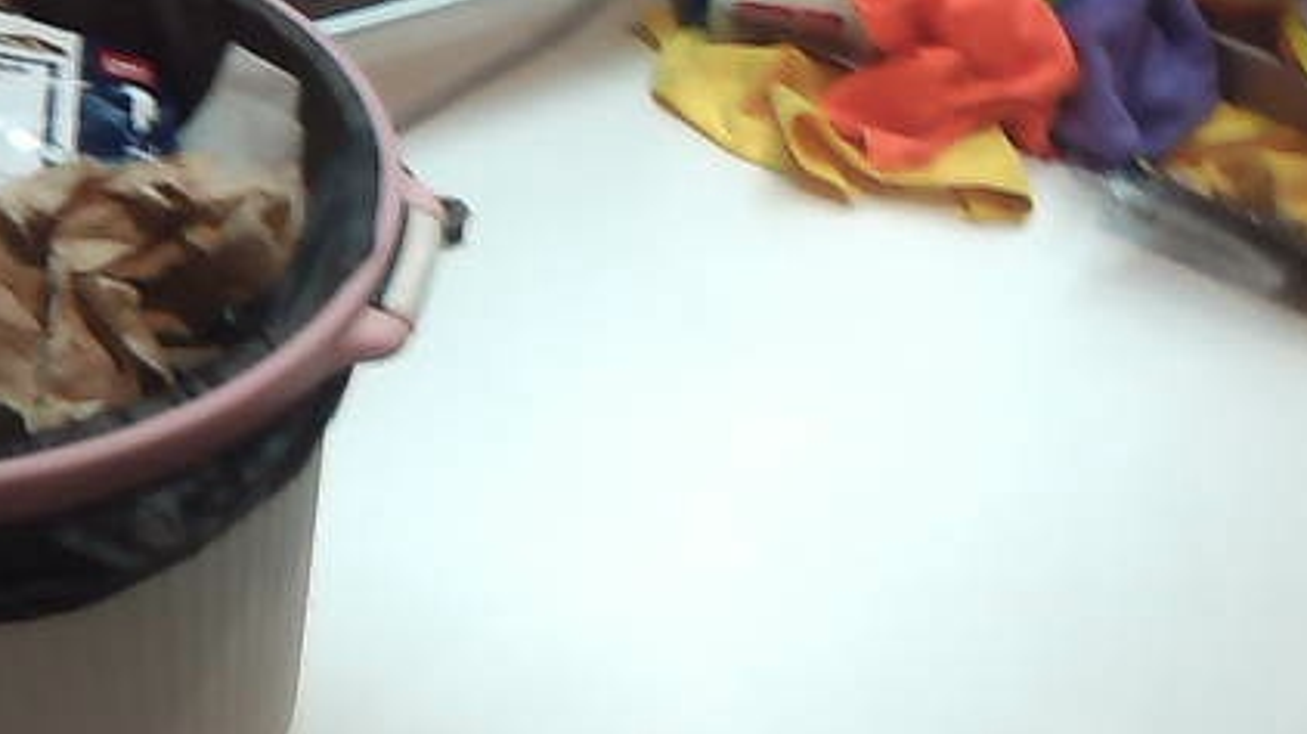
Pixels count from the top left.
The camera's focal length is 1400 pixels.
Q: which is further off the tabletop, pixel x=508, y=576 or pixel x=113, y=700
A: Pixel x=113, y=700
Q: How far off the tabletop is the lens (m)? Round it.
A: 0.50 m
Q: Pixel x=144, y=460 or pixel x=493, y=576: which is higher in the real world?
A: Pixel x=144, y=460
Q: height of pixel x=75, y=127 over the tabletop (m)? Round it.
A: 0.24 m
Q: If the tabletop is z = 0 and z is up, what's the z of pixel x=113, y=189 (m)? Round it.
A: 0.28 m
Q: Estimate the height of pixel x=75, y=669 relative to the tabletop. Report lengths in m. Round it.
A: 0.16 m
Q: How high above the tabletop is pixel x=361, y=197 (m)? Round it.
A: 0.26 m
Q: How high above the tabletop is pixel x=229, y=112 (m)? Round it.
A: 0.25 m
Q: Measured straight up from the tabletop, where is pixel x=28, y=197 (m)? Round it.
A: 0.28 m
